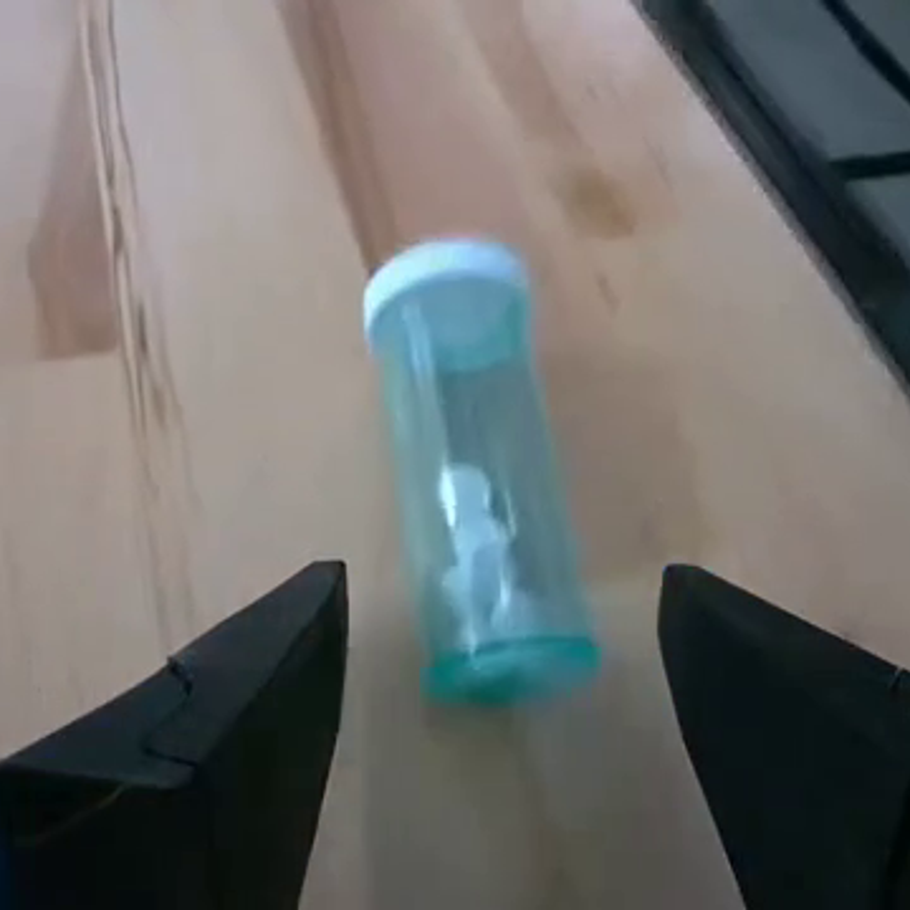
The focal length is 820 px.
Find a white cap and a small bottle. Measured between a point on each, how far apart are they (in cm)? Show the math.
White cap: at (466, 261), depth ≈ 12.1 cm
Small bottle: at (504, 618), depth ≈ 10.7 cm
Difference across the image ≈ 5.0 cm
Depth difference = 12.1 - 10.7 = 1.4 cm
Straight-line distance = √(difference across the image² + depth difference²) = √(5.0² + 1.4²) = 5.2 cm
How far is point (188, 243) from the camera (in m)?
0.147
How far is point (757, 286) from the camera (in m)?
0.162
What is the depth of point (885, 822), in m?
0.063
